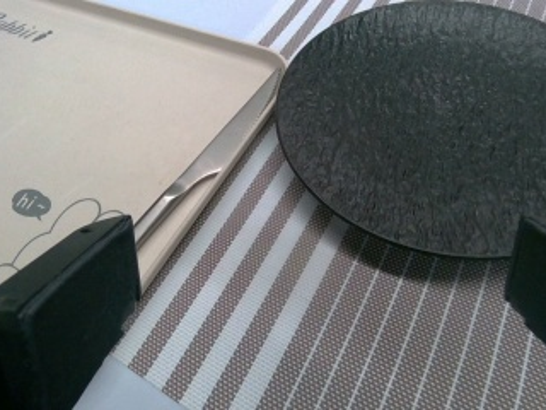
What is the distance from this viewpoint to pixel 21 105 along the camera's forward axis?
11.95 inches

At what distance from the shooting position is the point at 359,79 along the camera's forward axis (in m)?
0.255

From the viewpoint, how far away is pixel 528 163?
0.209 m

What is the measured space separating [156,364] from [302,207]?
11.7 cm

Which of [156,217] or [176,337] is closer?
[176,337]

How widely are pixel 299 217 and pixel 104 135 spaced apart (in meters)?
0.159

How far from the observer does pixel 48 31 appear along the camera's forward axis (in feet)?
1.157

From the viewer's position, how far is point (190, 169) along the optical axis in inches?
9.59

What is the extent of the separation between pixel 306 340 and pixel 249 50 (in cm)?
22.0

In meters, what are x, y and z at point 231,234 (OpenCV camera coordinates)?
(-0.025, 0.018, 0.223)

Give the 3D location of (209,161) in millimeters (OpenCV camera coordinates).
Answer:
(-42, -29, 246)

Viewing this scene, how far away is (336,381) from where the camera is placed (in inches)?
6.92

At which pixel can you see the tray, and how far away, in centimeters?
[94, 125], 28.1 centimeters

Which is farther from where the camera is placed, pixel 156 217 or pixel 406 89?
pixel 406 89

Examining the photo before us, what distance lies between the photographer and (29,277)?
0.063 m

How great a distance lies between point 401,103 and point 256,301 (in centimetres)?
15.8

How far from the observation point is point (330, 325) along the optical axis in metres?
0.189

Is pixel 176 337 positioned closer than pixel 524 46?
Yes
